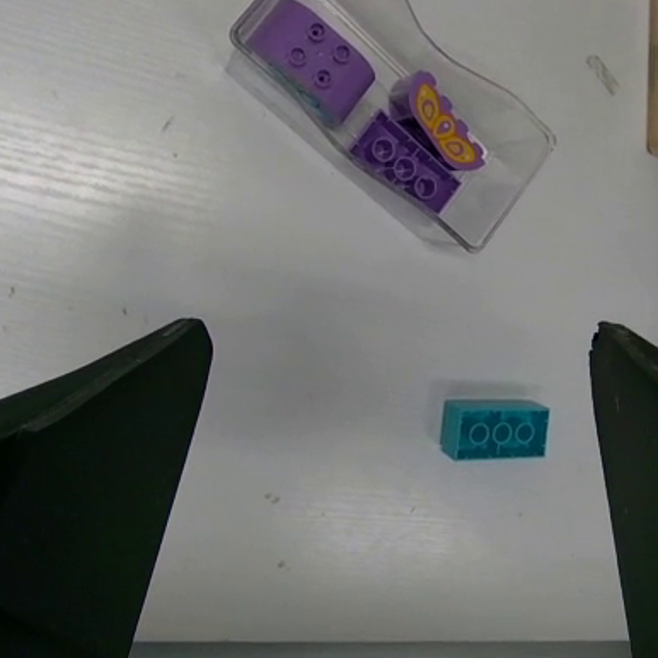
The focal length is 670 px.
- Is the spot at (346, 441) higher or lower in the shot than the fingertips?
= lower
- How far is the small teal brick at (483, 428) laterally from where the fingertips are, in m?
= 0.048 right
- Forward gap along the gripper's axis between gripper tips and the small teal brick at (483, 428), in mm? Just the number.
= 98
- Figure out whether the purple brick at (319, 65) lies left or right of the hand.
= left
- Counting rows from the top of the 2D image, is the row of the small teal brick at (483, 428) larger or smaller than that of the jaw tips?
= larger
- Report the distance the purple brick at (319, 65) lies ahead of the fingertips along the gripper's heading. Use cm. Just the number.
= 20.1
